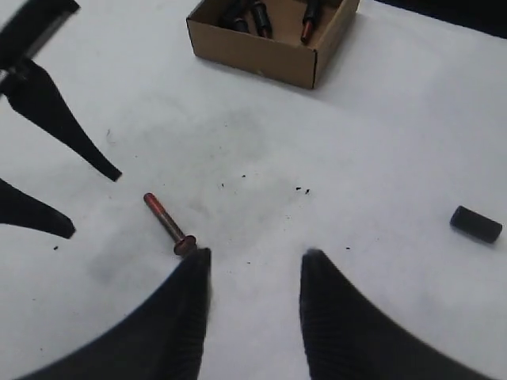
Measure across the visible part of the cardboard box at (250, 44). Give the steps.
Actual size ≈ 16.6 cm
Edge pixels: (192, 44), (338, 44)
Size in pixels = 338 - 192 = 146 px
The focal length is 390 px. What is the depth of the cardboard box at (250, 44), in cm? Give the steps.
Depth = focal length * actual size / size in pixels = 390 * 16.6 / 146 = 44.3 cm
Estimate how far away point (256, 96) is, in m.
0.422
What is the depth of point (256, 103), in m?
0.417
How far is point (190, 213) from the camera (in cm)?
34.8
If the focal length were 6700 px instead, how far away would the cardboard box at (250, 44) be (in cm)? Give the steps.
Depth = focal length * actual size / size in pixels = 6700 * 16.6 / 146 = 761.8 cm
